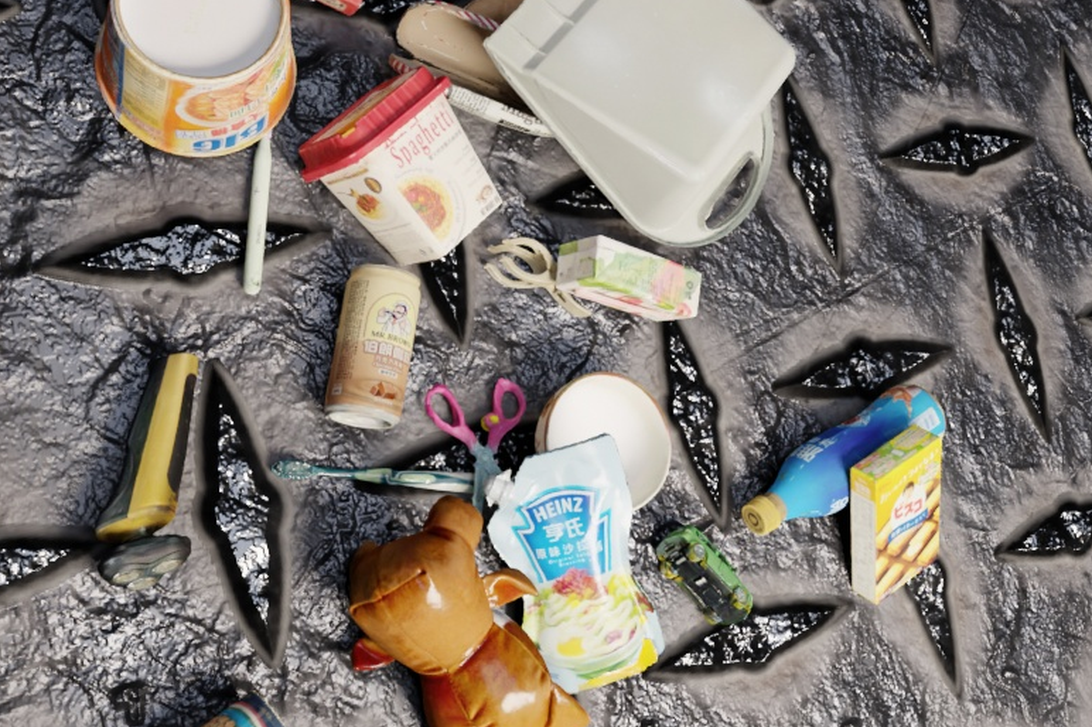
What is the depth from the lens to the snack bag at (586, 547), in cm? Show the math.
Edges: (541, 452), (607, 684)
Real span across the view ≈ 18.4 cm
Span in pixels = √((607 - 541)² + (684 - 452)²) = 241 px
Focal length ≈ 1300 px
Distance from the camera = focal length · real span / span in pixels = 1300 · 18.4 / 241 = 99.3 cm
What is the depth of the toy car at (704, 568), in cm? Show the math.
Edges: (666, 535), (743, 619)
Real span across the view ≈ 9.4 cm
Span in pixels = √((743 - 666)² + (619 - 535)²) = 114 px
Distance from the camera = focal length · real span / span in pixels = 1300 · 9.4 / 114 = 107.2 cm
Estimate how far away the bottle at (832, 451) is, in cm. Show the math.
Edges: (749, 530), (930, 394)
Real span across the view ≈ 20.0 cm
Span in pixels = √((930 - 749)² + (530 - 394)²) = 226 px
Distance from the camera = focal length · real span / span in pixels = 1300 · 20.0 / 226 = 115.0 cm
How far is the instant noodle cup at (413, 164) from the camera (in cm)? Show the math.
Edges: (354, 103), (463, 240)
Real span across the view ≈ 13.7 cm
Span in pixels = √((463 - 354)² + (240 - 103)²) = 175 px
Distance from the camera = focal length · real span / span in pixels = 1300 · 13.7 / 175 = 101.8 cm
